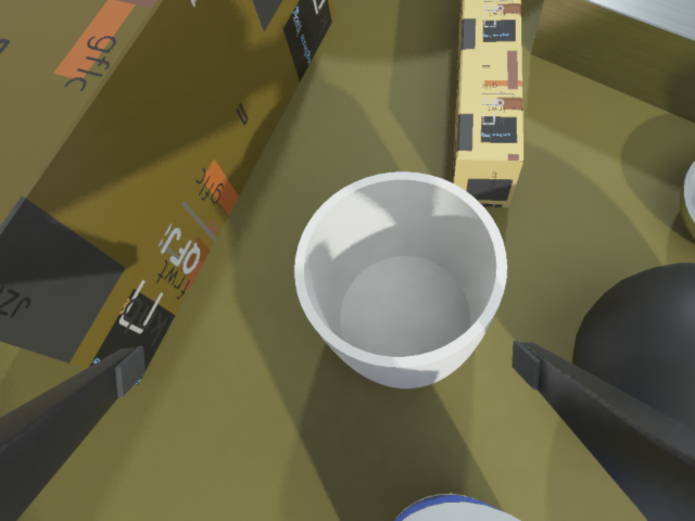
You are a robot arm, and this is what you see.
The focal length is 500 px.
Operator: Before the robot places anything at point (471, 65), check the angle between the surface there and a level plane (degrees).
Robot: 0
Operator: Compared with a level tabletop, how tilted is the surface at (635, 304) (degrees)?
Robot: 50
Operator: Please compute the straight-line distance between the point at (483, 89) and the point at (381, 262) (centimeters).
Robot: 8.0
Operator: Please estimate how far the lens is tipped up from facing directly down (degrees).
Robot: 24
